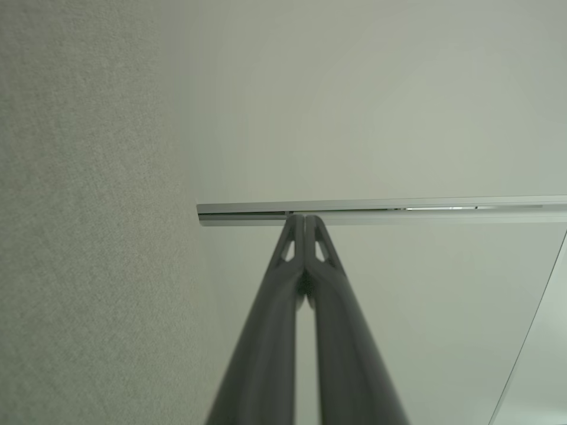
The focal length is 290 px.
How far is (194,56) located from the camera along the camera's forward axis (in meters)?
0.612

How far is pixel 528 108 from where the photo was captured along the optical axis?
584 mm

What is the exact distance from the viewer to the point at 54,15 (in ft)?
0.628

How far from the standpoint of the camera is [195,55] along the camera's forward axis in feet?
2.004

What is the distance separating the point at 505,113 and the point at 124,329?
30.98 inches

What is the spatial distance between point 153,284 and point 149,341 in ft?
0.175

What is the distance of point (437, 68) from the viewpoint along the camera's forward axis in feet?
1.859

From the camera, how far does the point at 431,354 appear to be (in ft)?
3.175

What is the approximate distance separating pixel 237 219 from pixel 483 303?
0.794 metres

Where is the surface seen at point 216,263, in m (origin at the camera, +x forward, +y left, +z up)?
(0.848, 0.187, -0.143)

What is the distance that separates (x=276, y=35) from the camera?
0.577 metres

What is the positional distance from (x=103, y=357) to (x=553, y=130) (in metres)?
0.902

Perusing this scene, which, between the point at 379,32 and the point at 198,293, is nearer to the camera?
the point at 198,293

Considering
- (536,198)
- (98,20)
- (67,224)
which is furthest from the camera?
(536,198)

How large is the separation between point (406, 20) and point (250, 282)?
0.754 metres

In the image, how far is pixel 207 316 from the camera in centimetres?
46.1

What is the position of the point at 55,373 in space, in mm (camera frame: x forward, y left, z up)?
(186, 139, -98)

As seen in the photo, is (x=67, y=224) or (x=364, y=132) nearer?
(x=67, y=224)

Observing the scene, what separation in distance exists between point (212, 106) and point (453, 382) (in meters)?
1.232

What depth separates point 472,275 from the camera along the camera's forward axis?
809 mm

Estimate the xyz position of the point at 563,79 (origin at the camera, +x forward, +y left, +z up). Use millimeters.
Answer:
(548, -612, 291)

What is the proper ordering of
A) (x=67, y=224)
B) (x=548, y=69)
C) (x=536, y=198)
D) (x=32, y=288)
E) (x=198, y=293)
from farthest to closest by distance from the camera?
(x=536, y=198) > (x=548, y=69) > (x=198, y=293) > (x=67, y=224) > (x=32, y=288)
